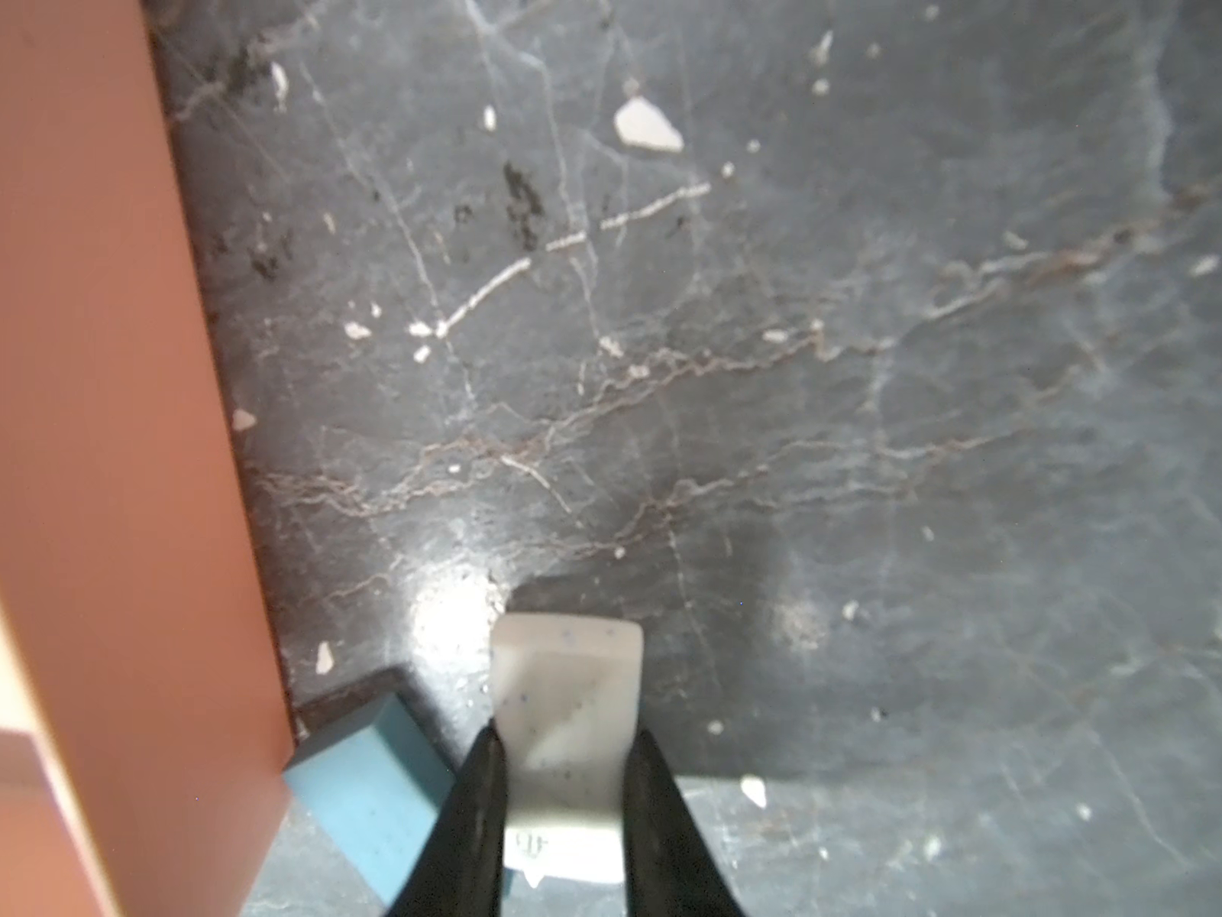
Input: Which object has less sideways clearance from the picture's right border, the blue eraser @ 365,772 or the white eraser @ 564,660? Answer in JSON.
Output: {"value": "the white eraser"}
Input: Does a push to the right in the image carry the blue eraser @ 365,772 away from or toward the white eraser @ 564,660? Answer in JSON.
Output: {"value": "toward"}
